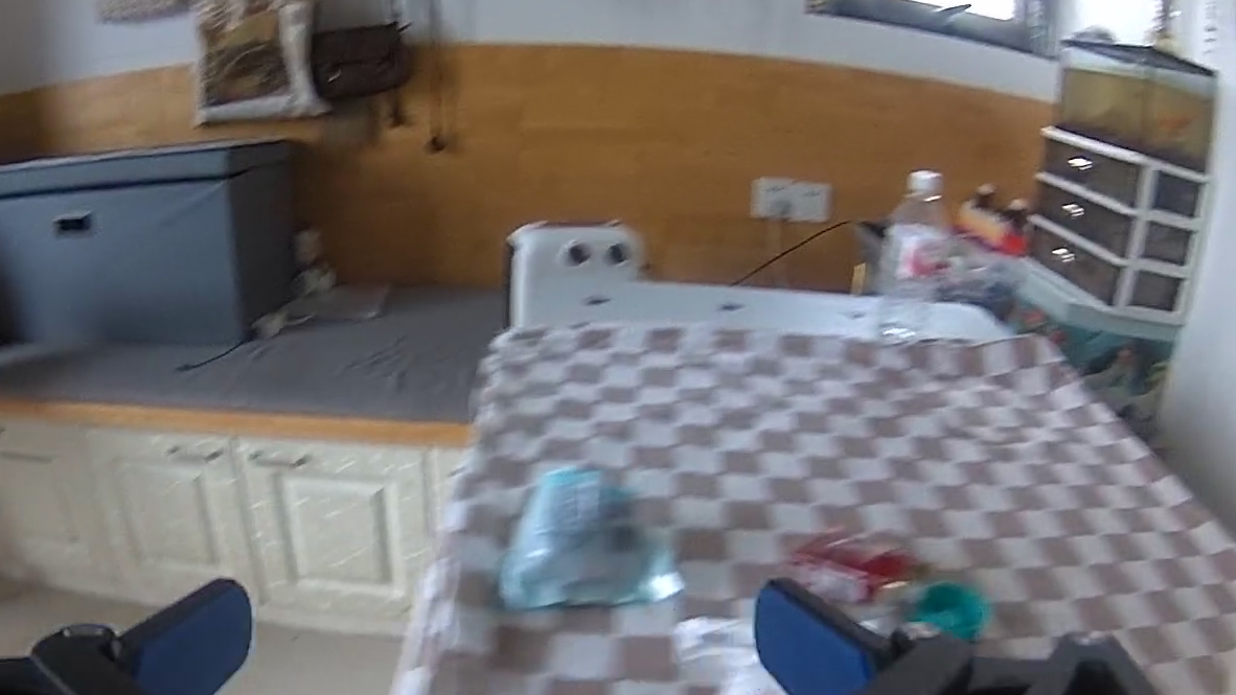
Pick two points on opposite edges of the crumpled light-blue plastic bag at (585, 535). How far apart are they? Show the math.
Real span ≈ 9.3 cm
Endpoints: (581, 466), (590, 607)
Span in the image = sqrt((590 - 581)^2 + (607 - 466)^2) = 141 px
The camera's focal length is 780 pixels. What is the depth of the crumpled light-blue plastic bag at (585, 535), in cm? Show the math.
Depth = focal length * real span / span in the image = 780 * 9.3 / 141 = 51.4 cm
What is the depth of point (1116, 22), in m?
1.184
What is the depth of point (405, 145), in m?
1.659
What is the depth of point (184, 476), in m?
1.379
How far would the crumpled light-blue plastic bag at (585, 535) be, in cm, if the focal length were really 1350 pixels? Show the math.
Depth = focal length * real span / span in the image = 1350 * 9.3 / 141 = 89.0 cm
